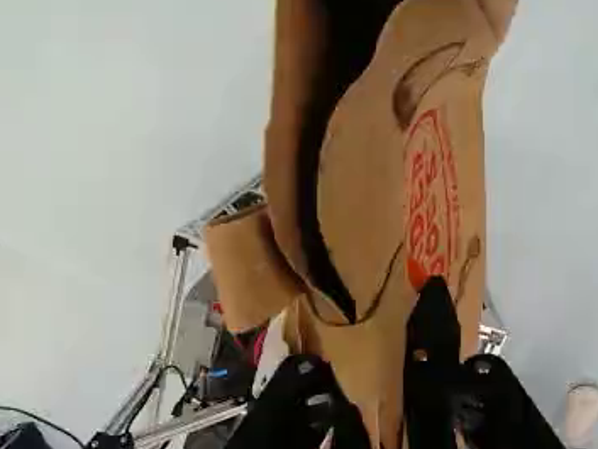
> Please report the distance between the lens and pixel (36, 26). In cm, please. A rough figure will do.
123 cm
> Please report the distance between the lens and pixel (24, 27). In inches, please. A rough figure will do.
49 in
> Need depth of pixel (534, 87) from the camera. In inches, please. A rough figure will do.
37 in
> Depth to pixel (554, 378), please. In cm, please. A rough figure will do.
123 cm
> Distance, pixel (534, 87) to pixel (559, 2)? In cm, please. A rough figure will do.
21 cm
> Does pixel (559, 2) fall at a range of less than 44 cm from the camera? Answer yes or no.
no
